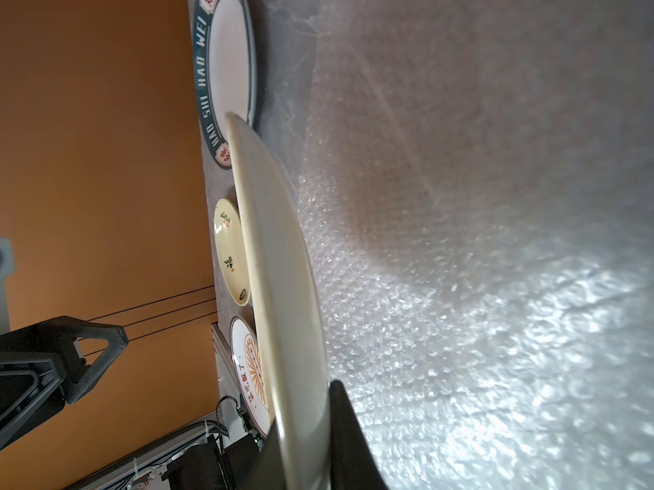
Question: In this photo, does the point at column 400, row 278 lie less than 12 cm from the point the shot was taken from? (Y/N)
Answer: N

Question: Is the point at column 51, row 122 more remote from the camera than the point at column 610, row 90? (Y/N)
Answer: Y

Question: whether the point at column 135, row 100 is farther from the viewer than the point at column 559, row 321
(Y/N)
Answer: Y

Question: The point at column 538, row 263 — depth?
Answer: 12.1 cm

Question: Please give distance of the point at column 51, row 122 from the point at column 538, row 263.
Answer: 64.5 cm

Question: In three-dimensional space, how far apart are the point at column 400, row 278 and the point at column 473, row 111?
Answer: 9.6 cm

